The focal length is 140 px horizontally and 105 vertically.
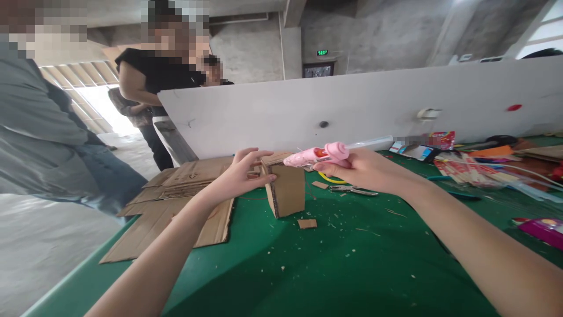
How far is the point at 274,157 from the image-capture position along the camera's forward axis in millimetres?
296

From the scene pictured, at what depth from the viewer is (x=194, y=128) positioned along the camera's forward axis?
0.52m

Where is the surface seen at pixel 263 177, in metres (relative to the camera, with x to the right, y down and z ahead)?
(-0.031, 0.044, 0.253)

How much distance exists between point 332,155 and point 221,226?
1.100 ft

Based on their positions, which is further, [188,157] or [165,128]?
[188,157]

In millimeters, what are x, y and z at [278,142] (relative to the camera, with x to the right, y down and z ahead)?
(-8, -88, 548)

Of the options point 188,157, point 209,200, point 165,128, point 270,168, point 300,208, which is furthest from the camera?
point 188,157

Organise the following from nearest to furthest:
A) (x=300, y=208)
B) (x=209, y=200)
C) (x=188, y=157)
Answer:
1. (x=209, y=200)
2. (x=300, y=208)
3. (x=188, y=157)

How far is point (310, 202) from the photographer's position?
15.26 inches

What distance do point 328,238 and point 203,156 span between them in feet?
1.89

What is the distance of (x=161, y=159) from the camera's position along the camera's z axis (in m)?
1.71

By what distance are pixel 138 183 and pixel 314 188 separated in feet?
2.66

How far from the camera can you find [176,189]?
452mm

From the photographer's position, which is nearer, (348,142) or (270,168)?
(270,168)

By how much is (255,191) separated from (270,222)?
14.4 centimetres

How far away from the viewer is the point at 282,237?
29.7 centimetres

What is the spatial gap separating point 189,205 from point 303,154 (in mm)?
201

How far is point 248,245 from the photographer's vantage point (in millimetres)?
283

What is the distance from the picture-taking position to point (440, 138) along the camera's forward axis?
57.6cm

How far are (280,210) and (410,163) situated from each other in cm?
56.9

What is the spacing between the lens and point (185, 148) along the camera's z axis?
0.58 metres

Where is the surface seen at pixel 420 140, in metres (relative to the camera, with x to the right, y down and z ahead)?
(0.597, -0.105, 0.585)
